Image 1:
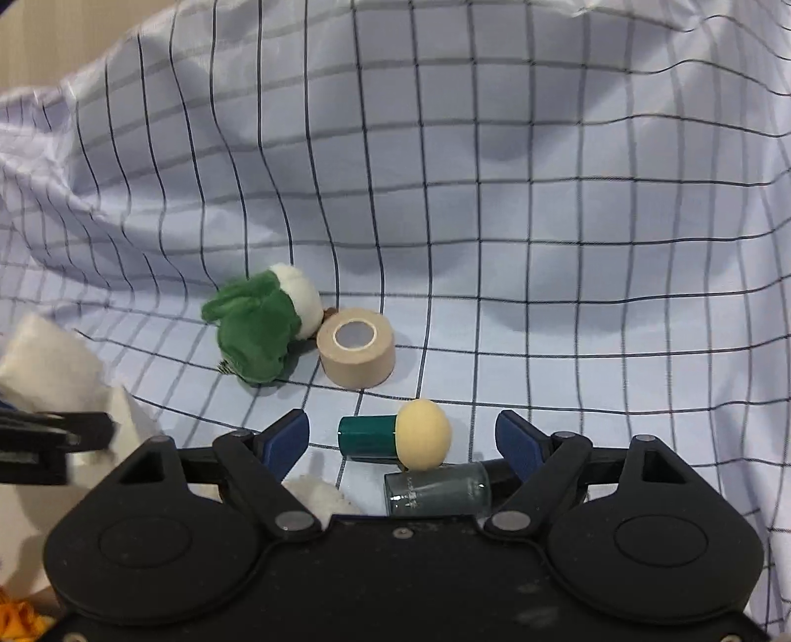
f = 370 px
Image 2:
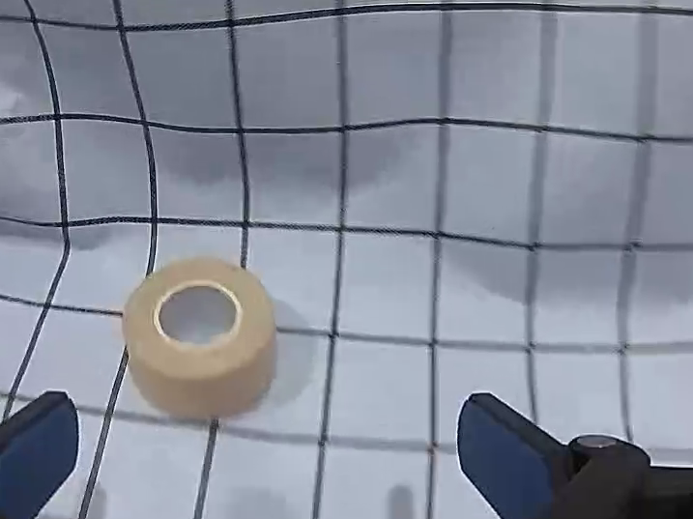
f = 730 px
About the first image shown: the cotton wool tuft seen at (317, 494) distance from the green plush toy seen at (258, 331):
9.1 cm
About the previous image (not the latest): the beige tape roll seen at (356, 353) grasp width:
4.4 cm
